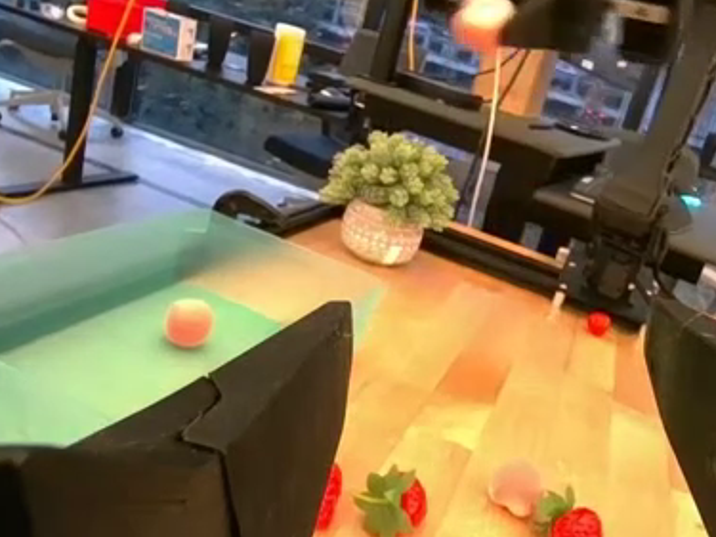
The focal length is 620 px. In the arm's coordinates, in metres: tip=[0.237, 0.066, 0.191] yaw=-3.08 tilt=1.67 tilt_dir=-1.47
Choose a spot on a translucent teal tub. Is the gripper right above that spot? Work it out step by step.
Translucent teal tub: pixel (33, 385)
Going straight down, the gripper lands: below the image
Gap right in the image ≈ -0.160 m
Gap up in the image ≈ 0.152 m
Image right, in the arm's axes = (cos(yaw), sin(yaw)) = (cos(-3.08), sin(-3.08)) = (-0.998, -0.062)
Image up, in the arm's axes = (-sin(yaw), cos(yaw)) = (0.062, -0.998)
Move = gap right · image right + gap up · image up = -0.160 · (-0.998, -0.062) + 0.152 · (0.062, -0.998) = (0.169, -0.142) m
New position = tip + move = (0.237, 0.066) + (0.169, -0.142) = (0.406, -0.076) m
Length of the move = √(0.169² + (-0.142)²) = 0.221 m
Lined up (within 0.02 m)? 0.221 ≥ 0.02, so no
